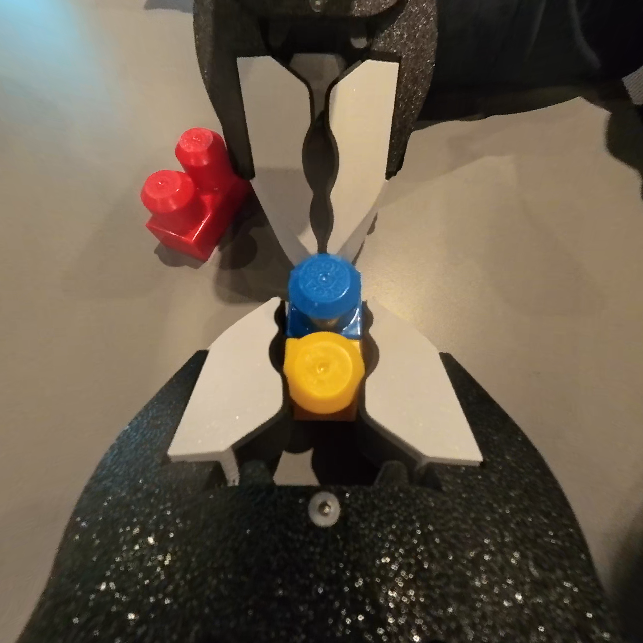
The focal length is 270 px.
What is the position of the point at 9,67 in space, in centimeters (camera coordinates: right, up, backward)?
(-25.7, 20.8, -22.2)

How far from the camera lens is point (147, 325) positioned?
0.15 m

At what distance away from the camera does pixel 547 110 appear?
20.6 centimetres

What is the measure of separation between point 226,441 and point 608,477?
17.6 cm

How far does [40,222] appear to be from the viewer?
17.4cm

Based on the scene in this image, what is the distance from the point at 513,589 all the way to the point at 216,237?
180 millimetres

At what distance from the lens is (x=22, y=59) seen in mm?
225

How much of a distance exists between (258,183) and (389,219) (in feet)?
0.30

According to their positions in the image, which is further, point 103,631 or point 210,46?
point 210,46

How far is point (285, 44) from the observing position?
10.4 centimetres

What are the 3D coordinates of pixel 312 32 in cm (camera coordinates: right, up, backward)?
(-0.4, 11.1, -10.4)

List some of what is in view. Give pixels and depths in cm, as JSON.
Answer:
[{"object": "red block", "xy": [195, 205], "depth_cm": 14.1}, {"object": "blue block", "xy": [323, 288], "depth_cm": 9.7}, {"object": "grey desk", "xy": [487, 243], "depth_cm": 16.9}, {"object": "yellow block", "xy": [322, 377], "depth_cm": 8.6}]

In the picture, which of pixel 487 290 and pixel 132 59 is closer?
pixel 487 290

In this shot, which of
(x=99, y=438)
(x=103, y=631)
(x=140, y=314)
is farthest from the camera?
(x=140, y=314)

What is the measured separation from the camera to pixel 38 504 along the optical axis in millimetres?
124

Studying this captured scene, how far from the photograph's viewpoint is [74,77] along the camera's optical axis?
21.8cm

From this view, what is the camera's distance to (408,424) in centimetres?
6.9

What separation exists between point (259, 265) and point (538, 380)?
16.6 cm
